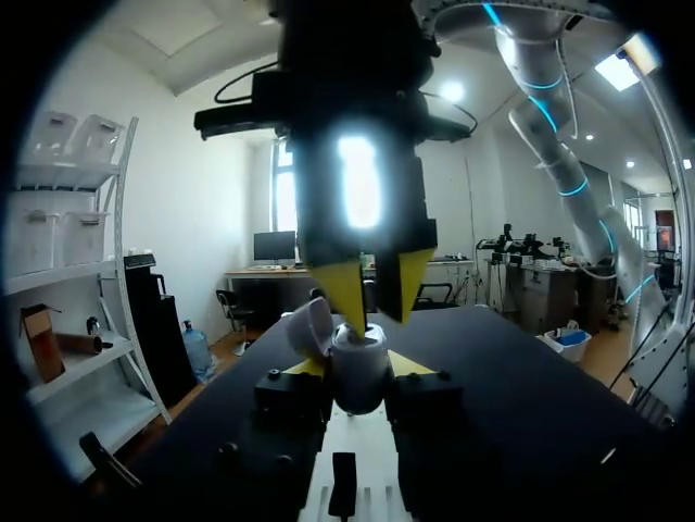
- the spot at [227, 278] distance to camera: 234 cm
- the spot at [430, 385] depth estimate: 7 cm
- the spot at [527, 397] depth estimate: 22 cm
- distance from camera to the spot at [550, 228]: 238 cm
